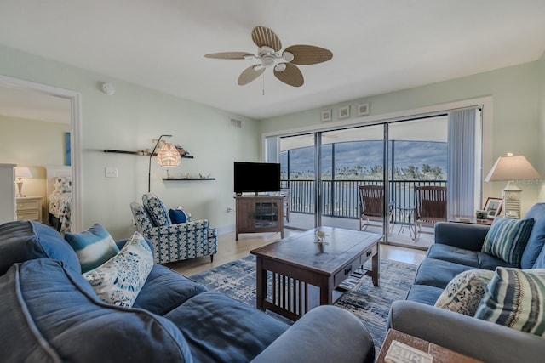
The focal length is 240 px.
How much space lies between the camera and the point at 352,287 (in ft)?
7.16

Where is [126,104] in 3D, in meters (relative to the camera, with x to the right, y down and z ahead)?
(-2.07, -1.08, 3.36)

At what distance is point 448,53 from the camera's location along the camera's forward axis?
2.57m

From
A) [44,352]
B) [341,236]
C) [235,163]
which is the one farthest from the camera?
[235,163]

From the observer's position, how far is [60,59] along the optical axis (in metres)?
2.73

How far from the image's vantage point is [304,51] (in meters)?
1.95

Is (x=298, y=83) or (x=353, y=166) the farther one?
(x=353, y=166)

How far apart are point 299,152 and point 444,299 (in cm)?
470

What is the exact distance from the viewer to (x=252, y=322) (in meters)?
1.08

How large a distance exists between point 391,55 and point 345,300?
257 centimetres

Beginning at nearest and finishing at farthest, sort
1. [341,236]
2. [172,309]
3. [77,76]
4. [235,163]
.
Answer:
1. [172,309]
2. [341,236]
3. [77,76]
4. [235,163]

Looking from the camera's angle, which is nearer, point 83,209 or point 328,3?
point 328,3

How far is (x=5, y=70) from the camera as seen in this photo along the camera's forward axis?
8.13ft

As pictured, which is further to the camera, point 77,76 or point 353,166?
point 353,166

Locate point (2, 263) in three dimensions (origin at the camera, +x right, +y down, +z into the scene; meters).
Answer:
(-0.88, 0.27, 0.77)

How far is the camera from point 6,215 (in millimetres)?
2756

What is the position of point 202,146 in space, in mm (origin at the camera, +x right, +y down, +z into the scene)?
(-1277, -635, 4312)

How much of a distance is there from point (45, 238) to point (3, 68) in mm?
2795

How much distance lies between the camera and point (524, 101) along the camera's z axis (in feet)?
9.18

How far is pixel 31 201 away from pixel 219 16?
18.8 ft

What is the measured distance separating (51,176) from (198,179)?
3781mm

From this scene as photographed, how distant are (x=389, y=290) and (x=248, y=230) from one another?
8.18ft

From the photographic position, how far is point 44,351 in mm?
396
